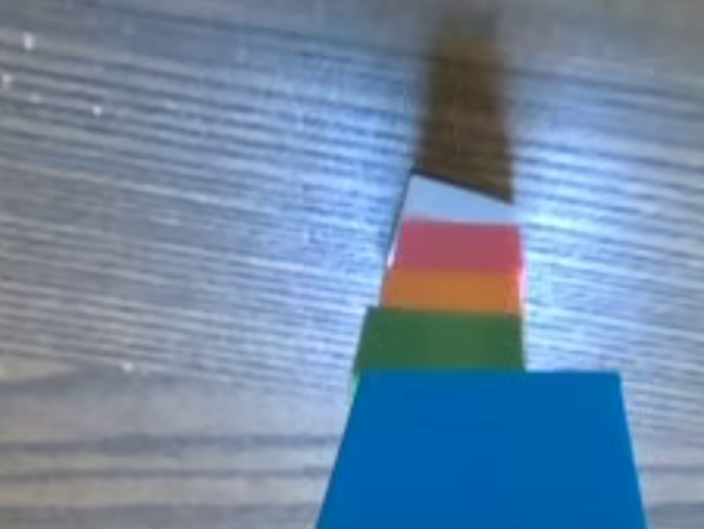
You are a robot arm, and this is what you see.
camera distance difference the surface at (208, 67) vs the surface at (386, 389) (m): 0.143
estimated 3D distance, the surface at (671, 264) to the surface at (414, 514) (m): 0.181
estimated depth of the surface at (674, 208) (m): 0.239
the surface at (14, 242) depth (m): 0.261
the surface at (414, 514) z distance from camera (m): 0.080
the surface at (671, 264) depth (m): 0.244
